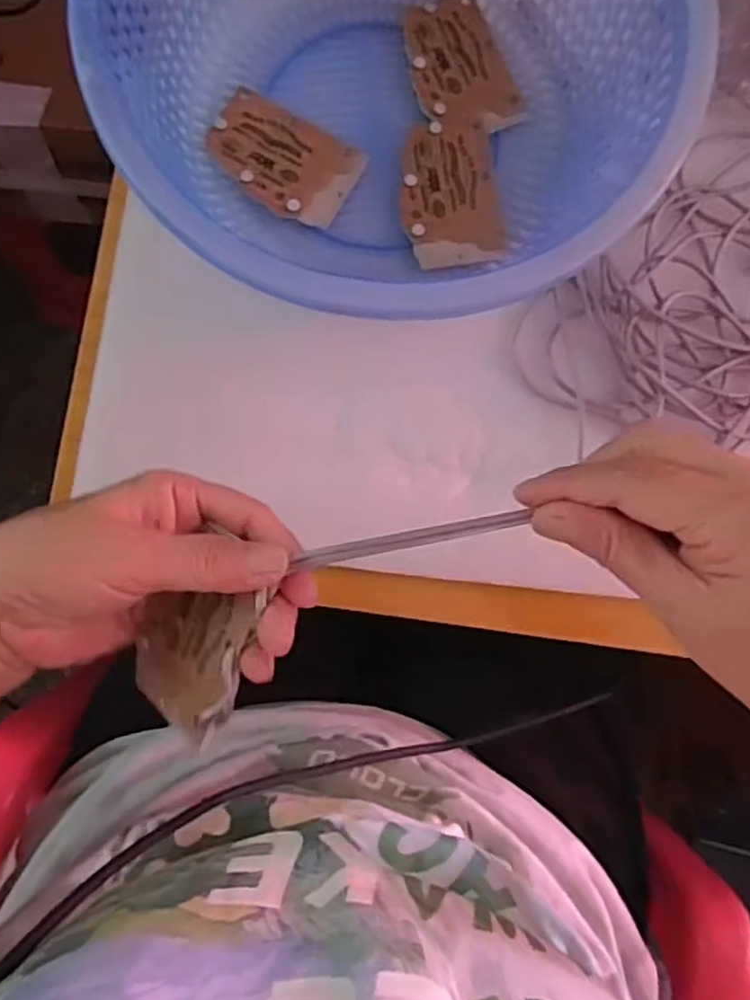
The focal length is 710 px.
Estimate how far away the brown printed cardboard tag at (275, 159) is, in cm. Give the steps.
Edges: (214, 121), (347, 200)
True size ≈ 9.3 cm
Apparent size = √((347 − 214)² + (200 − 121)²) = 155 px
Distance from the camera = focal length × true size ÷ apparent size = 710 × 9.3 ÷ 155 = 42.6 cm
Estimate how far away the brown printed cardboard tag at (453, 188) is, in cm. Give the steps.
Edges: (451, 123), (451, 268)
True size ≈ 8.7 cm
Apparent size = 268 − 123 = 145 px
Distance from the camera = focal length × true size ÷ apparent size = 710 × 8.7 ÷ 145 = 42.6 cm
